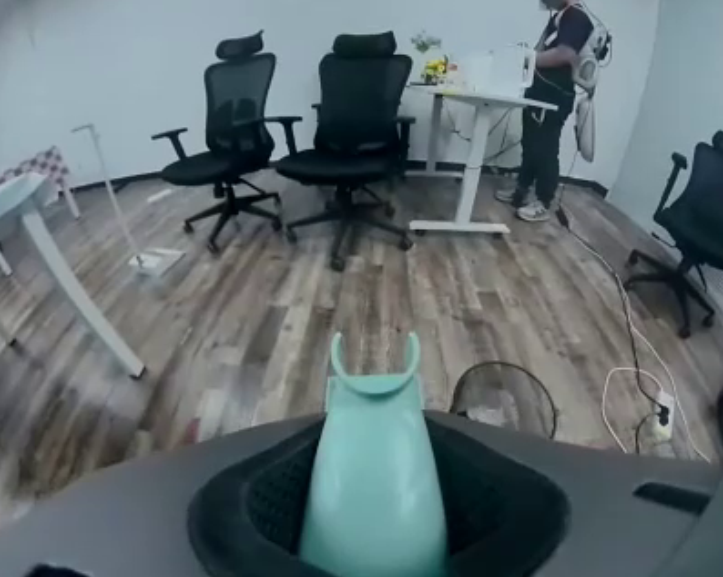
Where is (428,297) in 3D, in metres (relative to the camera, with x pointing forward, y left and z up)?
(1.163, -0.290, -0.040)

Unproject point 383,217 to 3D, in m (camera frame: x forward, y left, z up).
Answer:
(1.695, -0.137, 0.449)

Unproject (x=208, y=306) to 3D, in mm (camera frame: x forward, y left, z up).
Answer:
(1139, 678, -84)

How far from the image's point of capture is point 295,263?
1.358 m

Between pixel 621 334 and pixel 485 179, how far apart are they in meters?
1.794

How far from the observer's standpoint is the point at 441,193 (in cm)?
199.1

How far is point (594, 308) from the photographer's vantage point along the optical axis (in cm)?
108.0

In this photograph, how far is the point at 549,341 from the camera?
96.2 centimetres

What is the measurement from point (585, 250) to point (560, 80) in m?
1.067

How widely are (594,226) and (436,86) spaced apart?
63.07 inches

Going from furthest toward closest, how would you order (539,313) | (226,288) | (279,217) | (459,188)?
1. (459,188)
2. (279,217)
3. (226,288)
4. (539,313)

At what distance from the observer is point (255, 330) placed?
3.425 ft

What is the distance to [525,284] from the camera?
1.215m

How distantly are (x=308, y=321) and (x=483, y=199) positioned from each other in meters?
1.651

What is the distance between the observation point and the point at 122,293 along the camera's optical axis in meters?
1.203

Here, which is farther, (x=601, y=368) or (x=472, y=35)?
(x=472, y=35)

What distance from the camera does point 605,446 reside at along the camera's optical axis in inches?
24.97

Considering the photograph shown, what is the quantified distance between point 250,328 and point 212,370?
21.9 centimetres

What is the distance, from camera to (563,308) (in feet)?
3.567

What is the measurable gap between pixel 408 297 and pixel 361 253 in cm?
38.6

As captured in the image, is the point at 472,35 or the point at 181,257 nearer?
the point at 181,257

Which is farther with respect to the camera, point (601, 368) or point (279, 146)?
point (279, 146)

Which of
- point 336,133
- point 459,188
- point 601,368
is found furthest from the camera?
point 459,188
